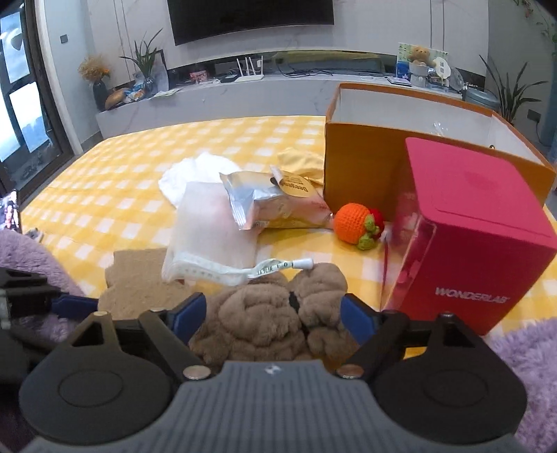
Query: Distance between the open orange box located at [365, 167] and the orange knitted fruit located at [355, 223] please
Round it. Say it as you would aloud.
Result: Six centimetres
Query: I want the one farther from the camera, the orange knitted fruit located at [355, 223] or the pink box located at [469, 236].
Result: The orange knitted fruit
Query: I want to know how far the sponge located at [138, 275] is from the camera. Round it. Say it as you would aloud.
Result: Twenty centimetres
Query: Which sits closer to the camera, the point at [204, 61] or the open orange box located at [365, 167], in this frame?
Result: The open orange box located at [365, 167]
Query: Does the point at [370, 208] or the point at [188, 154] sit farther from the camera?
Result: The point at [188, 154]
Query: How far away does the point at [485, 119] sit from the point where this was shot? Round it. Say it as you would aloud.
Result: Thirty-two centimetres
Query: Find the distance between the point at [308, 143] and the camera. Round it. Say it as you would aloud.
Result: Forty-six centimetres
